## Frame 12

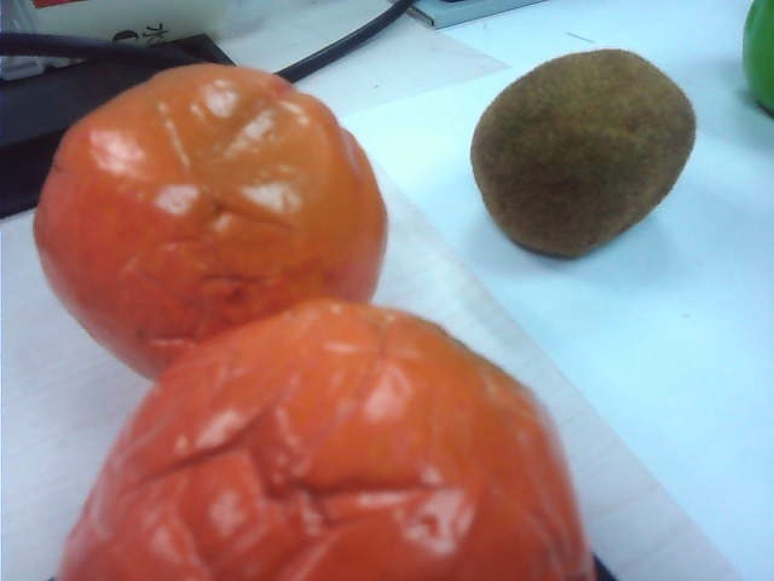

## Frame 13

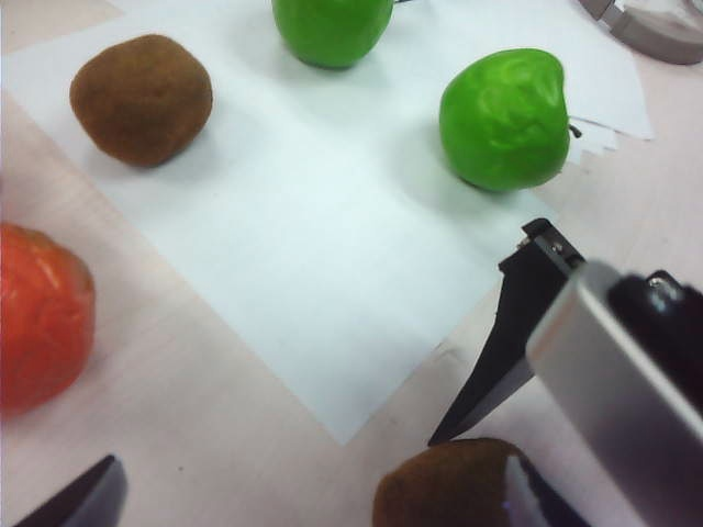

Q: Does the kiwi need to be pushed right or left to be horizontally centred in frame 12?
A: left
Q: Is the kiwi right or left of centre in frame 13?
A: left
